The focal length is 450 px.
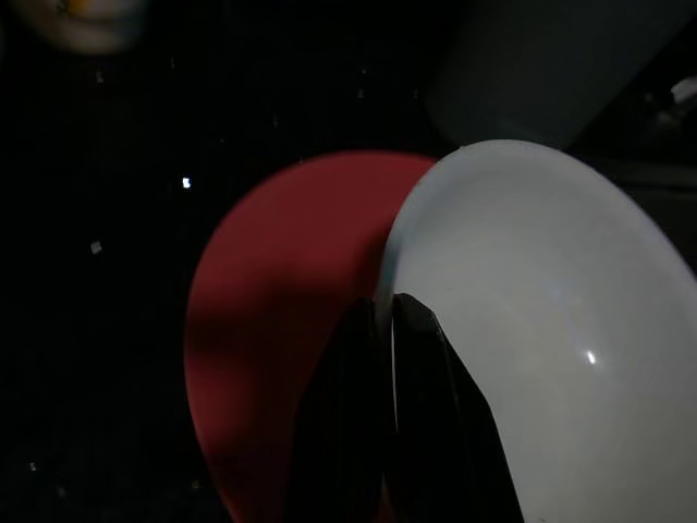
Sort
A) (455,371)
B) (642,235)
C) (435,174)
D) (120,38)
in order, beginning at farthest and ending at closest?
(120,38) → (642,235) → (435,174) → (455,371)

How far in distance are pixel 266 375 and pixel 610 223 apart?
13.3 centimetres

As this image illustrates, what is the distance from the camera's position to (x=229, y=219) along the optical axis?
0.594ft

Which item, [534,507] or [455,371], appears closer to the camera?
[455,371]

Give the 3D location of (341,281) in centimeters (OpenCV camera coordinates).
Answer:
(-0.4, 1.0, 19.2)

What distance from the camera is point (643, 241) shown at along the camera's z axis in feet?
0.52

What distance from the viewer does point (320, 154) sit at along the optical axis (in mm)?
250

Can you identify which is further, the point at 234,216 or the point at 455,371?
the point at 234,216

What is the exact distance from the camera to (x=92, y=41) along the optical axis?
237mm

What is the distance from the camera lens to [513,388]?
158 mm

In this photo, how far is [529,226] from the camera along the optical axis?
0.16 m

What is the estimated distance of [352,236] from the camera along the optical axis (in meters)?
0.21

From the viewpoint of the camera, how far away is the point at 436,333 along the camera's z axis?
0.277ft

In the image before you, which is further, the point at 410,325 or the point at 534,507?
the point at 534,507

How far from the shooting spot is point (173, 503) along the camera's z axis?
143 millimetres

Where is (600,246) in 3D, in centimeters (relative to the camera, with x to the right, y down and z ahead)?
(9.1, -0.4, 16.2)

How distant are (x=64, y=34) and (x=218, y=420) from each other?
0.22 meters

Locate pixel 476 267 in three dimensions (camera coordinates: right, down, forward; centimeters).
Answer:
(4.6, 0.3, 16.4)

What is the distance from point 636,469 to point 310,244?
0.14 metres

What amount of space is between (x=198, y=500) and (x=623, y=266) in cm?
16.9

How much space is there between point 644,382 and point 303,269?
0.13 m

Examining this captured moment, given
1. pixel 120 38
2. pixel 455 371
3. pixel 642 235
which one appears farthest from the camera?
pixel 120 38

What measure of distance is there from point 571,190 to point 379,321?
97 mm
